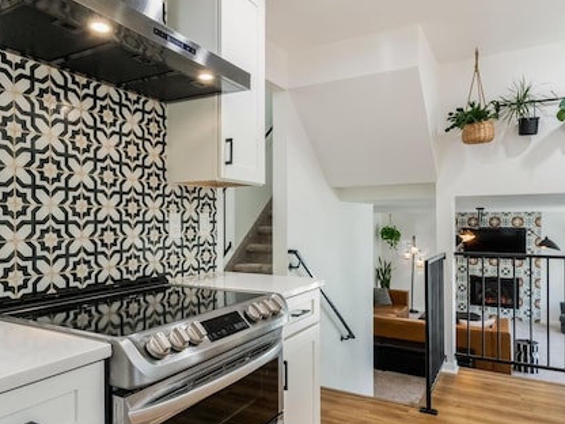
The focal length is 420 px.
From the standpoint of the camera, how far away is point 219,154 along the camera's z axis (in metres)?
2.06

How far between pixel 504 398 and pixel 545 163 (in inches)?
74.2

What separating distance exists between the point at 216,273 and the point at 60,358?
1.51 meters

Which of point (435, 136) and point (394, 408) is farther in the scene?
point (435, 136)

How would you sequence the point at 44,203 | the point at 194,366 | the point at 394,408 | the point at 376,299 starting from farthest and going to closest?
the point at 376,299, the point at 394,408, the point at 44,203, the point at 194,366

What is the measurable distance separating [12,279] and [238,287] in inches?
36.7

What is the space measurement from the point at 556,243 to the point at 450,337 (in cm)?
740

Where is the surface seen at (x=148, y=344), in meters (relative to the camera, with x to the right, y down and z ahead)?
(-0.36, 0.36, 1.14)

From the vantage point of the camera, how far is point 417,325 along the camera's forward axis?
6.30 m

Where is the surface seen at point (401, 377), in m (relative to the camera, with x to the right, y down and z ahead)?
(1.86, 2.59, 6.61)

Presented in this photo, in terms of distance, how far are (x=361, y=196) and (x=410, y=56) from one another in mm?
1758

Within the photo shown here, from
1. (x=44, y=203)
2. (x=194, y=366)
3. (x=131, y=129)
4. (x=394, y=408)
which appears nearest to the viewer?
(x=194, y=366)

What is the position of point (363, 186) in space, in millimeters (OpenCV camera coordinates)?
(842, -260, 4431)

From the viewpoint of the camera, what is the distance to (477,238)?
9.20m

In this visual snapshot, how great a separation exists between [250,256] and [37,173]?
104 inches

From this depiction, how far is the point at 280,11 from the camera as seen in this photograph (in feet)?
9.14

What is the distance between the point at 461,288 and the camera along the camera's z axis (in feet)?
32.7

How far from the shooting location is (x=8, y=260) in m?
1.50

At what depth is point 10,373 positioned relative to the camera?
875 millimetres

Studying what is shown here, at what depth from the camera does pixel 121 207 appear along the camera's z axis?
1.93 metres

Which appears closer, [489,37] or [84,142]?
[84,142]

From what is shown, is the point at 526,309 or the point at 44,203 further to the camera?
the point at 526,309

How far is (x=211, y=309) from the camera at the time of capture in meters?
1.49
